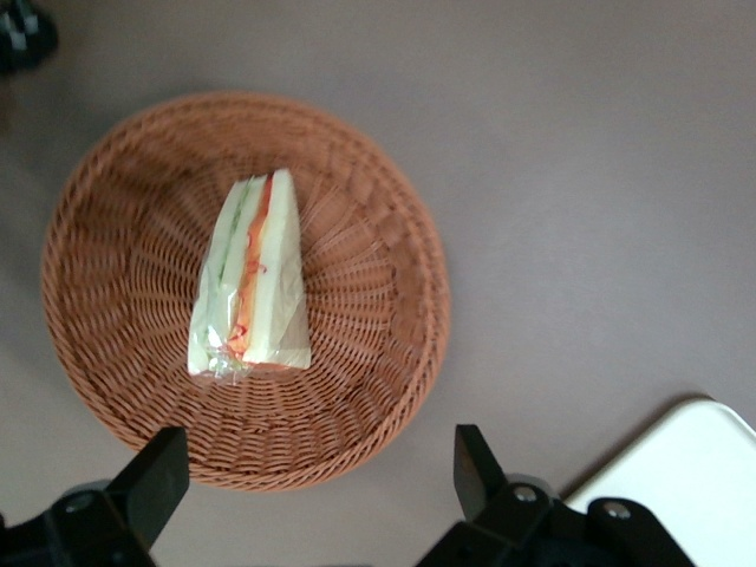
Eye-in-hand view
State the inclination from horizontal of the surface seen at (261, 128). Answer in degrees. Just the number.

51

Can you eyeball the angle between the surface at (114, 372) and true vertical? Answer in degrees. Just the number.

31

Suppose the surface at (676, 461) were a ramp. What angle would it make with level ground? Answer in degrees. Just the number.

0

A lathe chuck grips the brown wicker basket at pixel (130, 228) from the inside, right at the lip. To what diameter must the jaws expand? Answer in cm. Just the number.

28

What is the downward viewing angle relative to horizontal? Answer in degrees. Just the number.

79

